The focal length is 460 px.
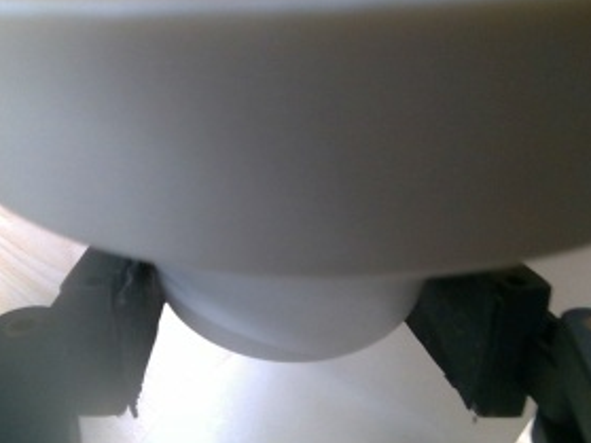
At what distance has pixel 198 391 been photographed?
7.64 inches

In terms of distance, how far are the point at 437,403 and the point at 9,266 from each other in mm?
241

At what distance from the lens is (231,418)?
0.185 metres

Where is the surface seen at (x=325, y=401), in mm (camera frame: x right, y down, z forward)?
(11, 73, 192)

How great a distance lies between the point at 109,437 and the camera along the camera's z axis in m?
0.186

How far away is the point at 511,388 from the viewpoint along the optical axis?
7.9cm

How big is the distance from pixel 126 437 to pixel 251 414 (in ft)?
0.177

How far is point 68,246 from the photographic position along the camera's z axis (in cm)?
27.2

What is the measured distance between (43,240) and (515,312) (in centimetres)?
27.9

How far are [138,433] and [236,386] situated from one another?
45 millimetres

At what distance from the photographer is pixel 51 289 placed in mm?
246

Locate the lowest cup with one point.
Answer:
[284,312]

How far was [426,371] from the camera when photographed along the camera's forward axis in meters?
0.170

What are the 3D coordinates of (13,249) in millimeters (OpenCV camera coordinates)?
(-176, 17, 269)

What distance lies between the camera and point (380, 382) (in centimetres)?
18.8
